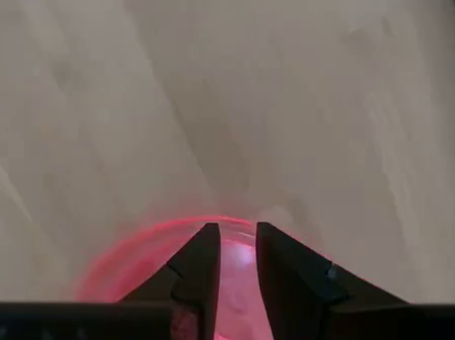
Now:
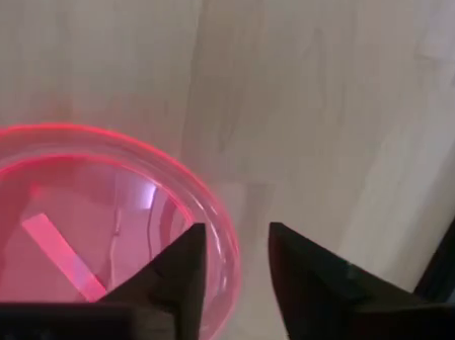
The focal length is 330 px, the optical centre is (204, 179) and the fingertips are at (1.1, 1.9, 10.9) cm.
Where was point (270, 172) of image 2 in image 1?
[293, 188]
